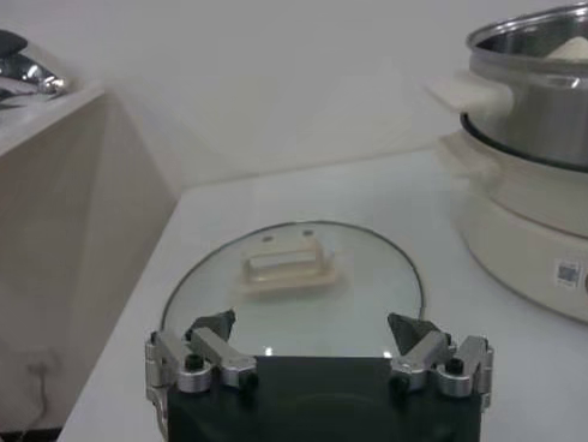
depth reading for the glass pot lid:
17.1 inches
